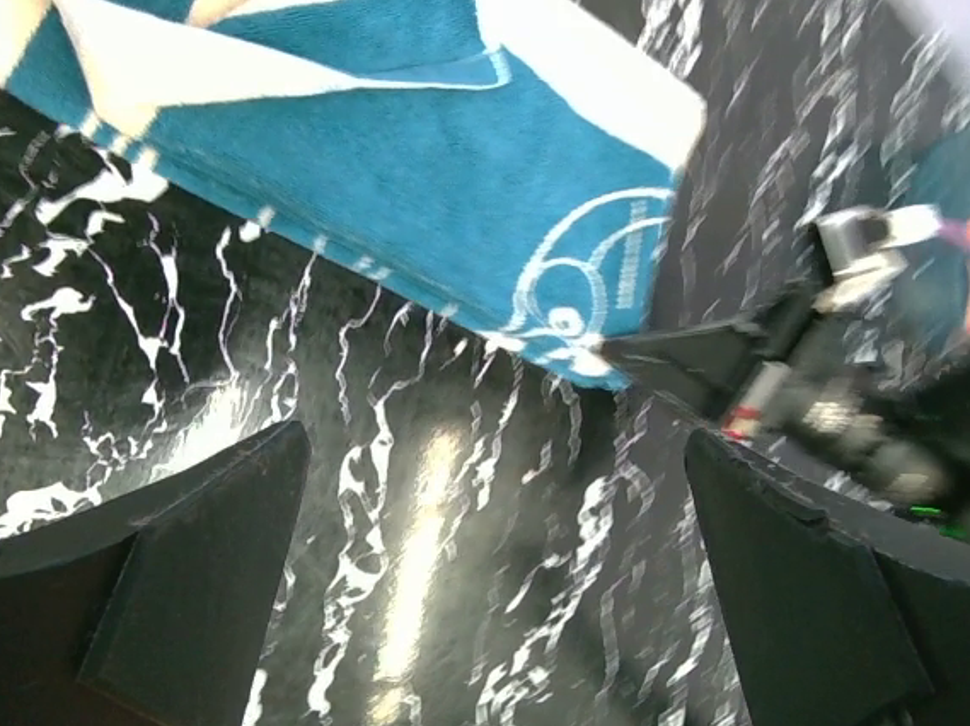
The towel @ x=413, y=111: how far in front of the fingers, along the direction the hand points in centimetres?
Answer: 22.4 cm
Sideways move to line up with the towel @ x=413, y=111, please. [centimetres]
Answer: left: 4.5 cm
